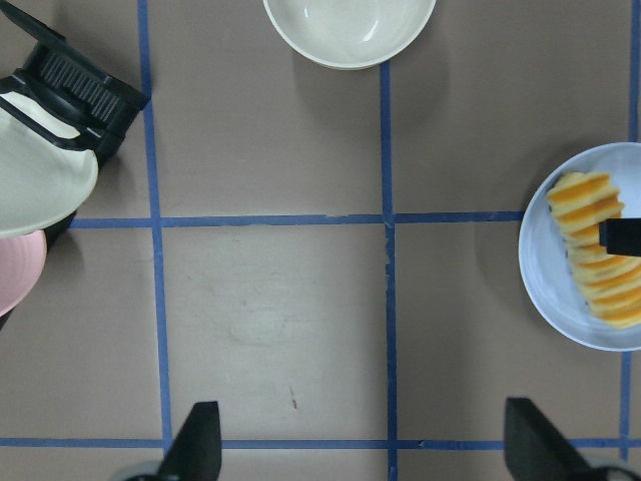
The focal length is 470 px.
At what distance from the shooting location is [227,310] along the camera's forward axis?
0.49 m

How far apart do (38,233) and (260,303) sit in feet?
0.73

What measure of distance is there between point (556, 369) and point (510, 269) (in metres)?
0.12

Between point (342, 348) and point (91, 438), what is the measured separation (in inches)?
11.47

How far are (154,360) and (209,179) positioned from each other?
0.657ft

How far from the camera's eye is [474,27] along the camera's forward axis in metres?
0.44

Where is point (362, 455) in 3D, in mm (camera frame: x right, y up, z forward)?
(35, -231, 499)

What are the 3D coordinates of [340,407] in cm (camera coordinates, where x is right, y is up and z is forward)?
(1.2, -17.8, 49.6)

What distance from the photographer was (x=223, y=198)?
0.47 metres

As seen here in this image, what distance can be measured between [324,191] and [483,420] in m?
0.29

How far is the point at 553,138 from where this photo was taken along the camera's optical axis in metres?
0.46

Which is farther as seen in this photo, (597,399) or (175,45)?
(597,399)

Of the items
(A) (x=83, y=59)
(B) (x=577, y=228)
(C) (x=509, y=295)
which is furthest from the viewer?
(C) (x=509, y=295)

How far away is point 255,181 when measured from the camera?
47.0 cm

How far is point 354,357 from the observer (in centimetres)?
49.0

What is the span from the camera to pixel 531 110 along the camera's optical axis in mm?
454

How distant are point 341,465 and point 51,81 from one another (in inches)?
19.16

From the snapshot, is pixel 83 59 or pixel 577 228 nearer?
pixel 83 59

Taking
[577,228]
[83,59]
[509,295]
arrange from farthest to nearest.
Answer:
[509,295]
[577,228]
[83,59]

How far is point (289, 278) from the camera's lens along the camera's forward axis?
0.48m

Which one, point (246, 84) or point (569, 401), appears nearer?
point (246, 84)

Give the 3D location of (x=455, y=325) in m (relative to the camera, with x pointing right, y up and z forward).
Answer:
(0.130, -0.089, 0.484)

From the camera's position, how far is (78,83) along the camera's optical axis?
0.45 m
